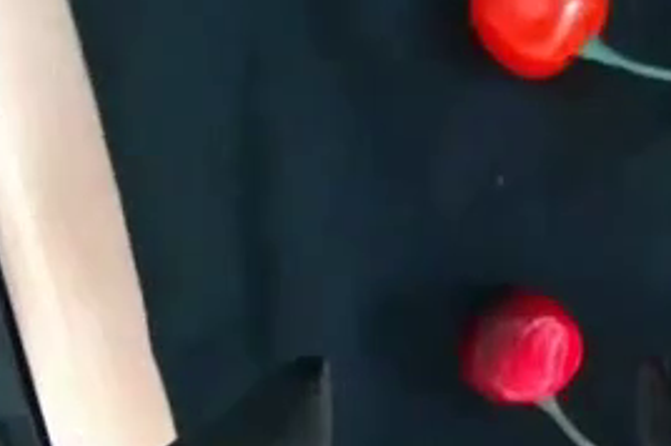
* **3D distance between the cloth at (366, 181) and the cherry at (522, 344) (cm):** 4
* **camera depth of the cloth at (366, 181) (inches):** 6
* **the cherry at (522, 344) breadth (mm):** 22
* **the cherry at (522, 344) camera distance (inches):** 6
